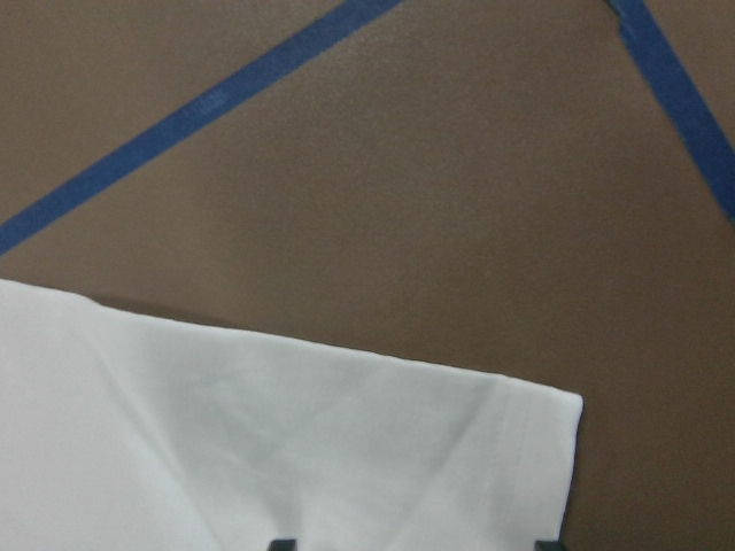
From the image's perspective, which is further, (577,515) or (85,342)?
(85,342)

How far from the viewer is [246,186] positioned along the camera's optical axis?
17.5cm

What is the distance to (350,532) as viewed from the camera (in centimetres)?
16.4

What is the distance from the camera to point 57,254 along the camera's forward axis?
0.19m

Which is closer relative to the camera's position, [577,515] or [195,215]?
[577,515]

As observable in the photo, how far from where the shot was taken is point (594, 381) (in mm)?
152

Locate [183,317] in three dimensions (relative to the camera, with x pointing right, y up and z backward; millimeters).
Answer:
(-63, -15, -179)

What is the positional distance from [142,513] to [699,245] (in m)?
0.19

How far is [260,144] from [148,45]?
55 mm

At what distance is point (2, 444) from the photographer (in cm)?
19.2

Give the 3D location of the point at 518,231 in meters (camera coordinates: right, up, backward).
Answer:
(0.044, 0.013, -0.157)

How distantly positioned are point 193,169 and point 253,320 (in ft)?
0.18

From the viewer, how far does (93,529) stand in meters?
0.18

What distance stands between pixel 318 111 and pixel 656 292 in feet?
0.37

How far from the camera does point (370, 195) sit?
0.17 metres

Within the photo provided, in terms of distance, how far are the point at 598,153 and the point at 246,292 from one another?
116 millimetres

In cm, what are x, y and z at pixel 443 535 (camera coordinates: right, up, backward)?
(2.2, -7.8, -15.8)

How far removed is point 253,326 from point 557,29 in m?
0.13

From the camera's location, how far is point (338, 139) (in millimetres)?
169

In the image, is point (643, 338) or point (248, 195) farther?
point (248, 195)

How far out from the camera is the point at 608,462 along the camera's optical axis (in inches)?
5.95
